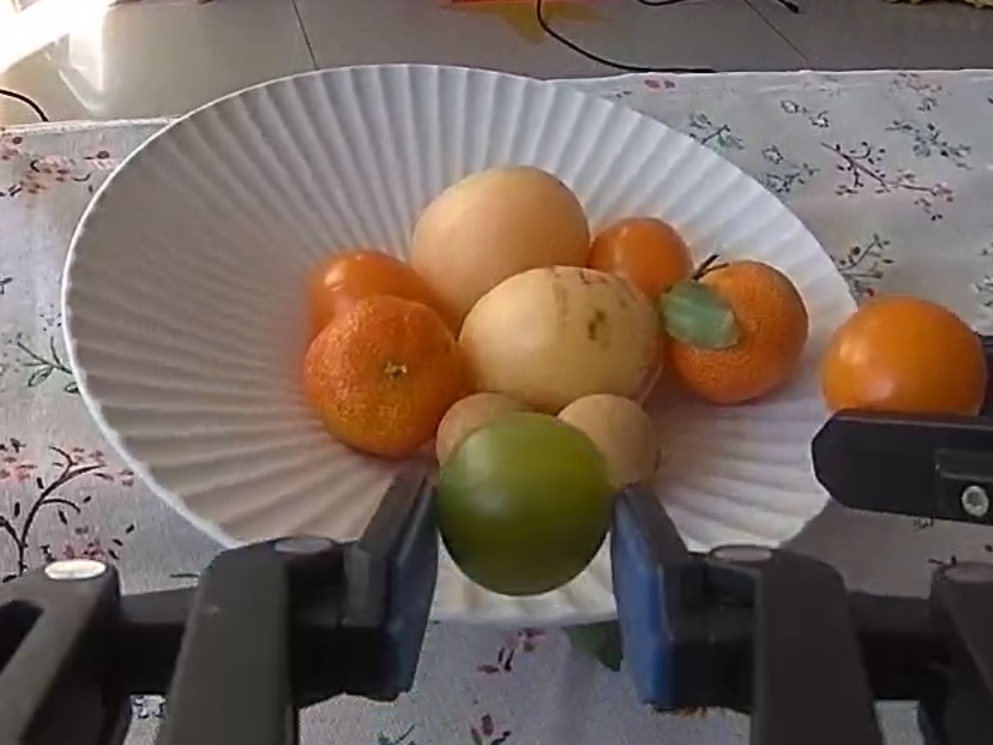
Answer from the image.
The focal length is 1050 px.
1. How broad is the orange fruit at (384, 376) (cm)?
3 cm.
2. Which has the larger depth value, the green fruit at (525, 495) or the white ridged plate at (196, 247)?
The white ridged plate.
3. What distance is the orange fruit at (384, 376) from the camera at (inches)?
9 in.
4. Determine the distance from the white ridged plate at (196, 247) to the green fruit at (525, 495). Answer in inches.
7 in.
